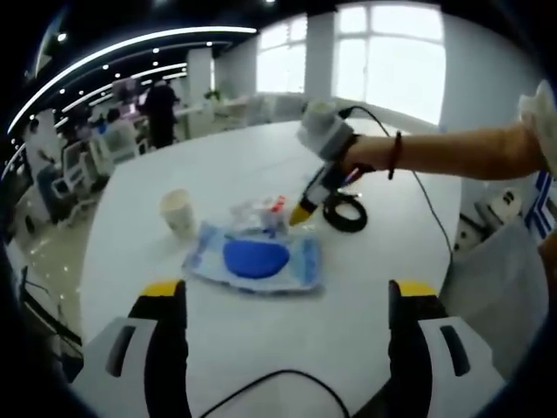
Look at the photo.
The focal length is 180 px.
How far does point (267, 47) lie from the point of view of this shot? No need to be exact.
3.11m
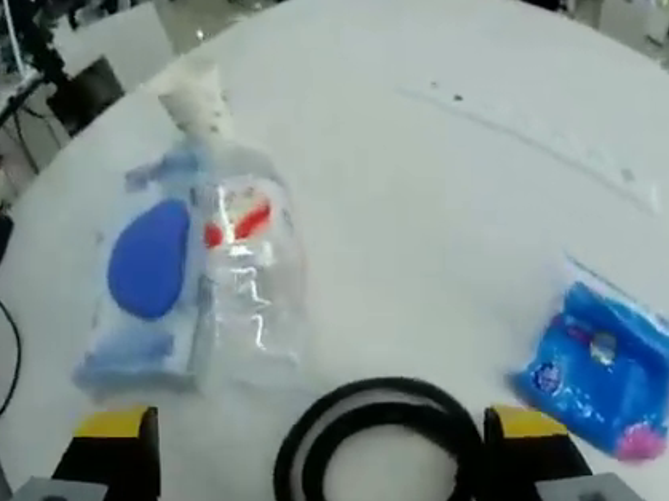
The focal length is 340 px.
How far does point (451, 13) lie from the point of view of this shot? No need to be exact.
0.48m
